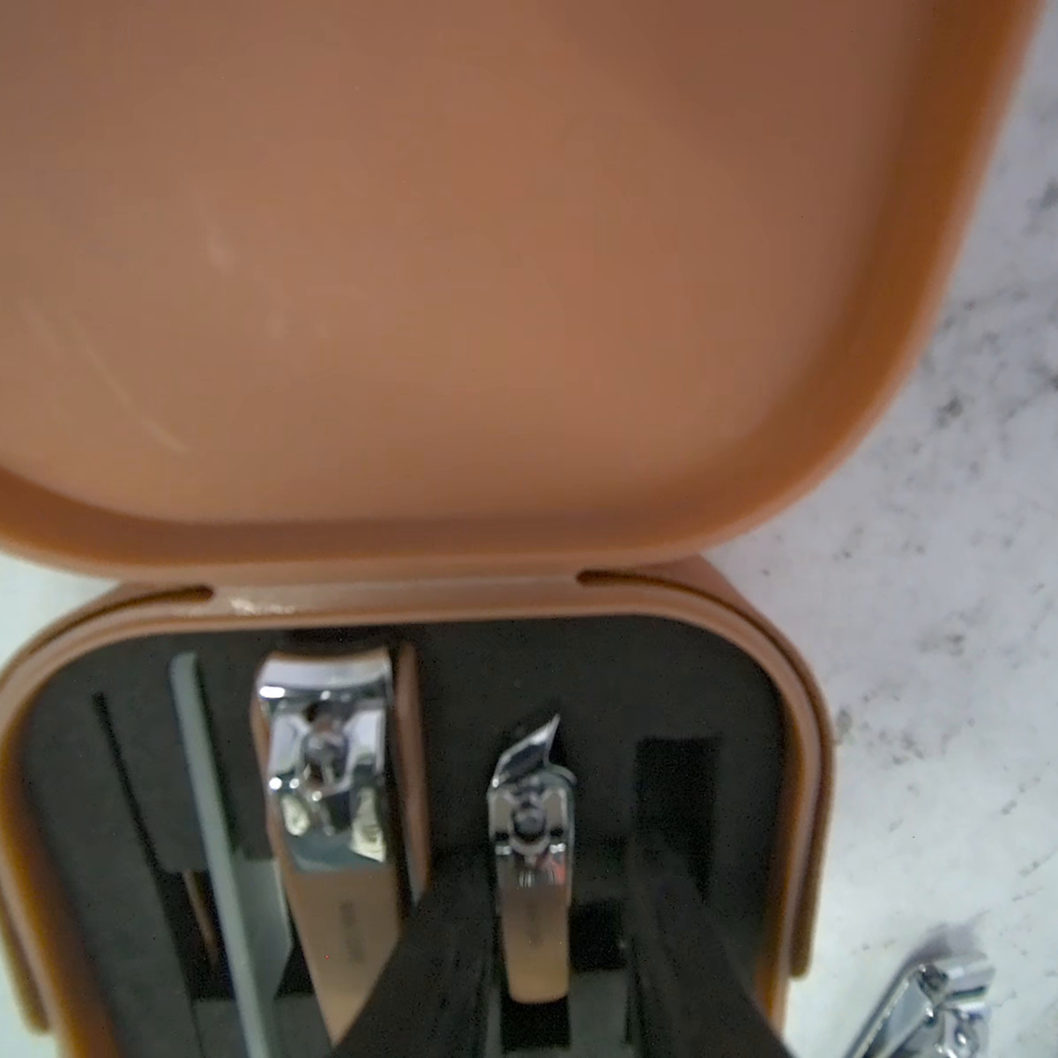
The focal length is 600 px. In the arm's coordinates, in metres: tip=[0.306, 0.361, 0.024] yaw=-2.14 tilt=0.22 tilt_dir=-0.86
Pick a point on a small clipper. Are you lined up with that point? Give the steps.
Small clipper: pixel (529, 870)
Going straight down, the gripper lands at: (558, 857)
Error right in the picture ≈ -0.005 m
Error up in the picture ≈ 0.009 m, after correcting for the viewing angle (in raw pixels, the point is below the landing spot)
Picture right, in the arm's axes = (cos(yaw), sin(yaw)) = (cos(-2.14), sin(-2.14)) = (-0.539, -0.842)
Picture up, in the arm's axes = (-sin(yaw), cos(yaw)) = (0.842, -0.539)
Move = error right × picture right + error up × picture up = -0.005 × (-0.539, -0.842) + 0.009 × (0.842, -0.539) = (0.010, -0.001) m
New position = tip + move = (0.306, 0.361) + (0.010, -0.001) = (0.316, 0.360) m
Length of the move = √(0.010² + (-0.001)²) = 0.010 m
Lined up (within 0.02 m)? 0.010 < 0.02, so yes
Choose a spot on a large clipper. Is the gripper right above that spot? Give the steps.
Large clipper: pixel (343, 825)
Going straight down, the gripper lands at: (558, 857)
Error right in the picture ≈ -0.028 m
Error up in the picture ≈ 0.021 m
Picture right, in the arm's axes = (cos(yaw), sin(yaw)) = (cos(-2.14), sin(-2.14)) = (-0.539, -0.842)
Picture up, in the arm's axes = (-sin(yaw), cos(yaw)) = (0.842, -0.539)
Move = error right × picture right + error up × picture up = -0.028 × (-0.539, -0.842) + 0.021 × (0.842, -0.539) = (0.033, 0.012) m
New position = tip + move = (0.306, 0.361) + (0.033, 0.012) = (0.339, 0.373) m
Length of the move = √(0.033² + 0.012²) = 0.035 m
Lined up (within 0.02 m)? 0.035 ≥ 0.02, so no
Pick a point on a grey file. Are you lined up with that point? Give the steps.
Grey file: pixel (213, 806)
Going straight down, the gripper lands at: (558, 857)
Error right in the picture ≈ -0.046 m
Error up in the picture ≈ 0.019 m
Picture right, in the arm's axes = (cos(yaw), sin(yaw)) = (cos(-2.14), sin(-2.14)) = (-0.539, -0.842)
Picture up, in the arm's axes = (-sin(yaw), cos(yaw)) = (0.842, -0.539)
Move = error right × picture right + error up × picture up = -0.046 × (-0.539, -0.842) + 0.019 × (0.842, -0.539) = (0.041, 0.028) m
New position = tip + move = (0.306, 0.361) + (0.041, 0.028) = (0.347, 0.389) m
Length of the move = √(0.041² + 0.028²) = 0.050 m
Lined up (within 0.02 m)? 0.050 ≥ 0.02, so no
